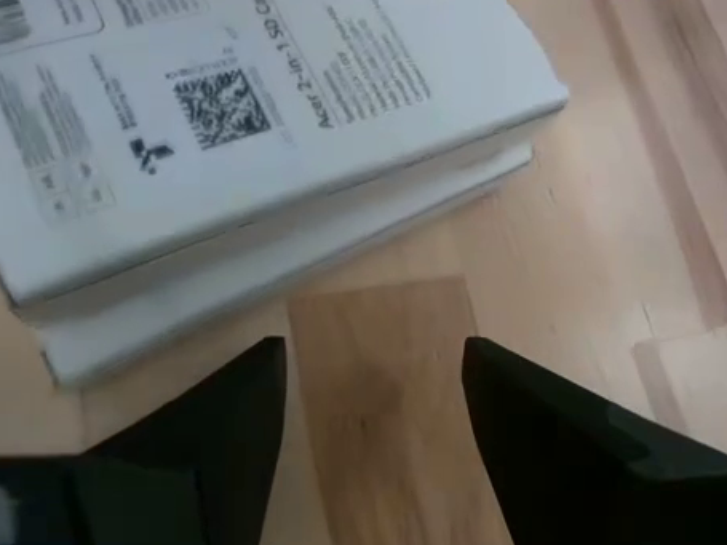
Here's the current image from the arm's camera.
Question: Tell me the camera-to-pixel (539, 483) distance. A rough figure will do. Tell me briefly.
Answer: 3 inches, roughly.

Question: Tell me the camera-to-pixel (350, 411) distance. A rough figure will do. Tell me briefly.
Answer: 4 inches, roughly.

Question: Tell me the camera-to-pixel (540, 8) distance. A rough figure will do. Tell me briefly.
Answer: 7 inches, roughly.

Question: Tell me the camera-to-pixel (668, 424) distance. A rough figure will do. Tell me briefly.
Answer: 6 inches, roughly.

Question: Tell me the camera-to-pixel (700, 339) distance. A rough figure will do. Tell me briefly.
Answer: 6 inches, roughly.

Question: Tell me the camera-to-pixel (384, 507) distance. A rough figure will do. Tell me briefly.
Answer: 4 inches, roughly.

